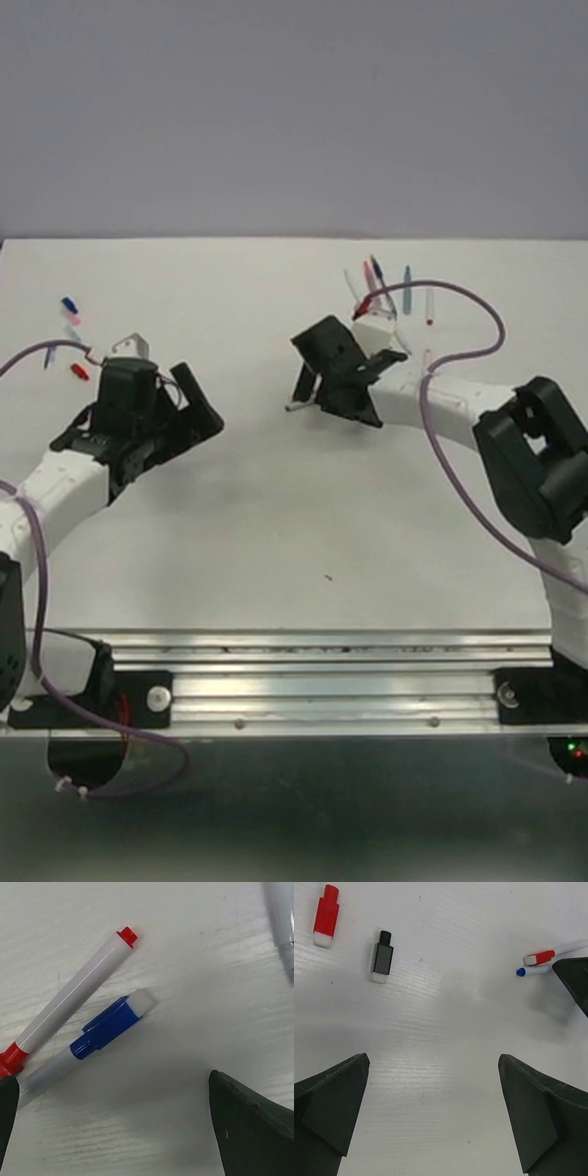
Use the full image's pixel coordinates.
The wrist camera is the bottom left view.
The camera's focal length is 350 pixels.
The range from the camera to the spot at x=237, y=1021 is 150 mm.
The depth at the far-edge blue cap at x=105, y=1025 is 144 mm.
The spot at x=2, y=1138 is at a depth of 126 mm.
